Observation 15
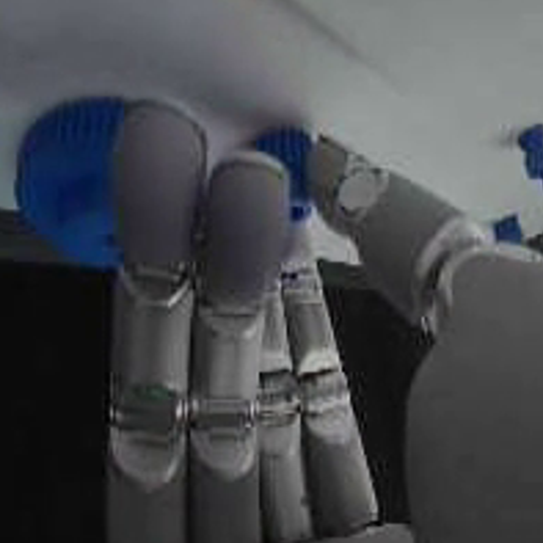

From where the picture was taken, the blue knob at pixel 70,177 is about 10.4 cm away.
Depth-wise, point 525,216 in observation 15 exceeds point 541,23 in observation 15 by 14.1 cm.
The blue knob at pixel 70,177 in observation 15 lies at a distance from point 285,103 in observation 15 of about 6.6 cm.
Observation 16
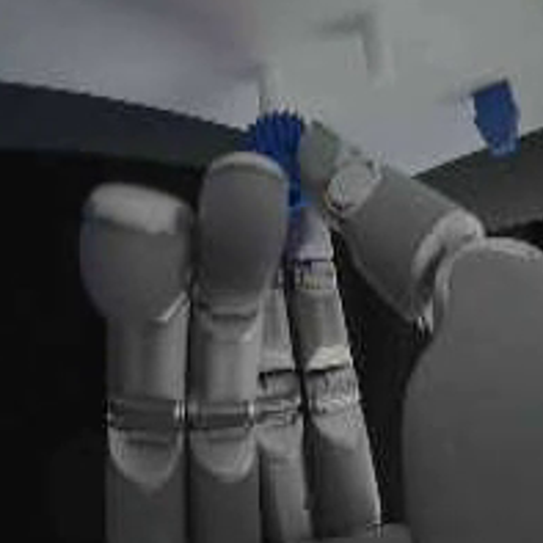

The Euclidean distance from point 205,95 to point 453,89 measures 11.0 cm.
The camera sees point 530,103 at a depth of 15.9 cm.
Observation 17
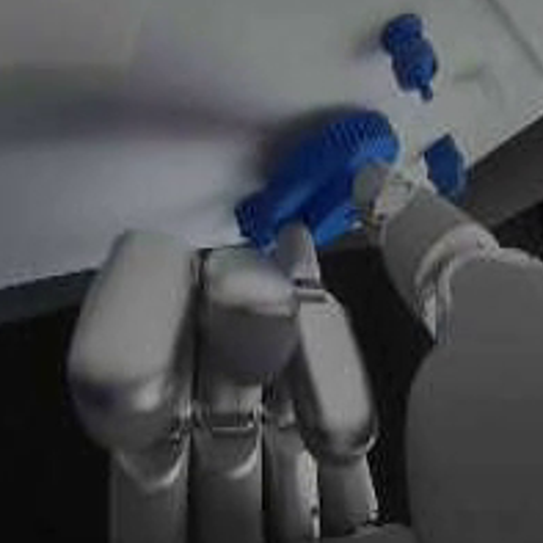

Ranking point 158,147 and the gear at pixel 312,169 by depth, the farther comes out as the gear at pixel 312,169.
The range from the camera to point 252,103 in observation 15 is 11.0 cm.
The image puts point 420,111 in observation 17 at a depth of 15.5 cm.
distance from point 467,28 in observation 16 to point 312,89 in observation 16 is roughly 6.4 cm
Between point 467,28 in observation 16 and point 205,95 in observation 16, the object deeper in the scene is point 205,95 in observation 16.
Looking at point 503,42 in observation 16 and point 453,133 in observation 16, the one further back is point 453,133 in observation 16.
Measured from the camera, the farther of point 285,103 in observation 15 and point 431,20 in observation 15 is point 285,103 in observation 15.
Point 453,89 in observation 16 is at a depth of 15.3 cm.
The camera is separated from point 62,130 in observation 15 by 9.5 cm.
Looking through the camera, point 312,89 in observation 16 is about 15.0 cm away.
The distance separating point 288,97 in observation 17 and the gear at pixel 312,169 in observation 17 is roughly 3.2 cm.
